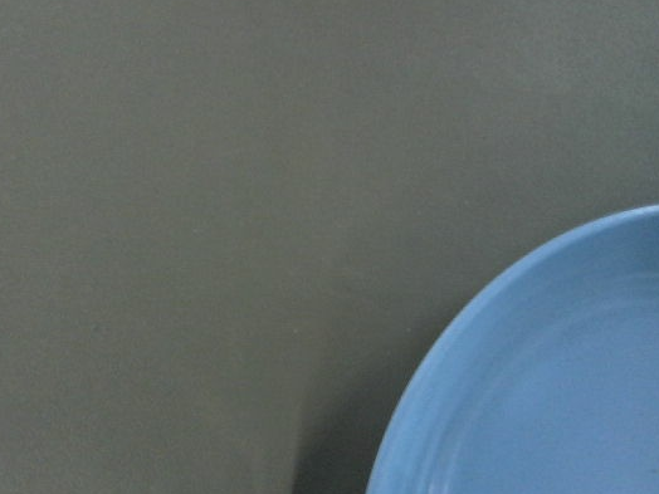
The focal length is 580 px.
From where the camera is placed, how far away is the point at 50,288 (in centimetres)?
16.0

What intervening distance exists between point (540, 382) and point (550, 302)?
0.076 ft

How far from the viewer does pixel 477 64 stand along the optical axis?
0.615 ft

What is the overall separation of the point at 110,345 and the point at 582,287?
0.438ft

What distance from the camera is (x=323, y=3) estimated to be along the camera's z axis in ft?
0.598

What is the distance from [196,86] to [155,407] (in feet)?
0.308

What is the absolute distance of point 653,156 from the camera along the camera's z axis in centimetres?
19.2

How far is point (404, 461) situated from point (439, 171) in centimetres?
8.5

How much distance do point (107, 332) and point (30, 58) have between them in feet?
0.272

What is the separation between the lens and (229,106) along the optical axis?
0.571ft

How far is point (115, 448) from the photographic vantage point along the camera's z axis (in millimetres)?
158

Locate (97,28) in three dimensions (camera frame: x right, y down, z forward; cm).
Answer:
(-6.9, -6.5, 17.1)

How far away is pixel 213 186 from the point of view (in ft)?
0.559

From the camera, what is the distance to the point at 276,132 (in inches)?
6.90

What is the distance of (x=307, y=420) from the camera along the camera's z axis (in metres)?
0.166

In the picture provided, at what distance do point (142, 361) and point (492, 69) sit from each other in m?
0.139

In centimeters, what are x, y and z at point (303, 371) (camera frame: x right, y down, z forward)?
(-0.7, 3.6, 16.8)

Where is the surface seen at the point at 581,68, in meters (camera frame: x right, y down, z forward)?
(0.082, -0.058, 0.193)

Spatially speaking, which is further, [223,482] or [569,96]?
[569,96]

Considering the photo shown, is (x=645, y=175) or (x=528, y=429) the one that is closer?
(x=528, y=429)

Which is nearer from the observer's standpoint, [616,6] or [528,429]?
[528,429]
